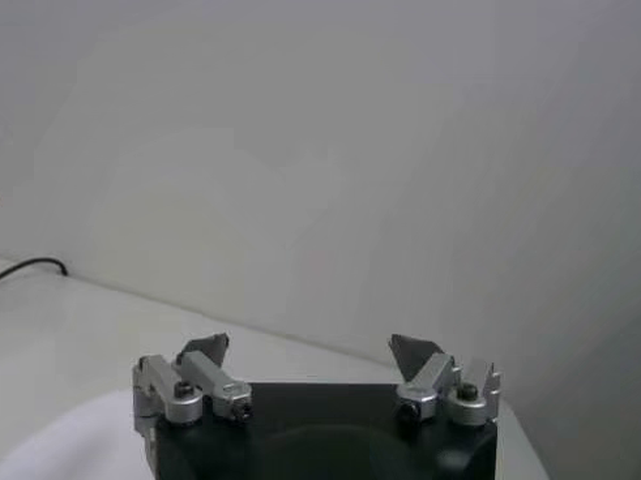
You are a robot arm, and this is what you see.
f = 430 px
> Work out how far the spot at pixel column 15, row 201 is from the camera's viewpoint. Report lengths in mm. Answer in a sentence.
From the lens, the spot at pixel column 15, row 201 is about 620 mm away.
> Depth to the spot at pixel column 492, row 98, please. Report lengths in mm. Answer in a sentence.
From where the picture was taken, the spot at pixel column 492, row 98 is about 496 mm away.
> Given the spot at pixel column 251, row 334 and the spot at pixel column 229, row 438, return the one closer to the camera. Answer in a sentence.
Of the spot at pixel column 251, row 334 and the spot at pixel column 229, row 438, nearest the camera position is the spot at pixel column 229, row 438.
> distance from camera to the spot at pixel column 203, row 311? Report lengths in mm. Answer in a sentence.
Along the camera's viewing axis, the spot at pixel column 203, row 311 is 594 mm out.
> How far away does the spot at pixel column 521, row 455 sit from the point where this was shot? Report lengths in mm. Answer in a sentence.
Measured from the camera, the spot at pixel column 521, row 455 is 416 mm away.
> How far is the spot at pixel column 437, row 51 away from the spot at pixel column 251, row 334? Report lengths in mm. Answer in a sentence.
From the spot at pixel column 437, row 51 to the spot at pixel column 251, row 334 it is 413 mm.
